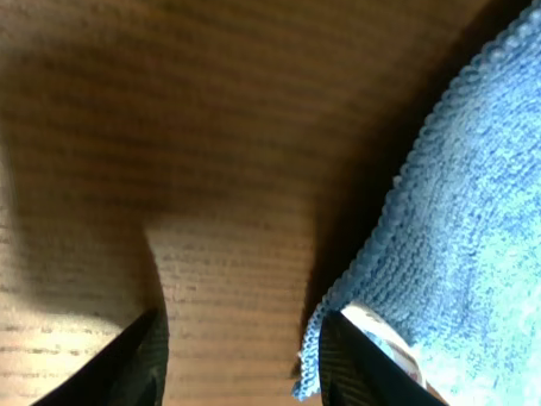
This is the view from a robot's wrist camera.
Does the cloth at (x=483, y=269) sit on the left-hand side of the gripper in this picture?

no

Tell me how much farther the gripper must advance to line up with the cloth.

2.5 cm

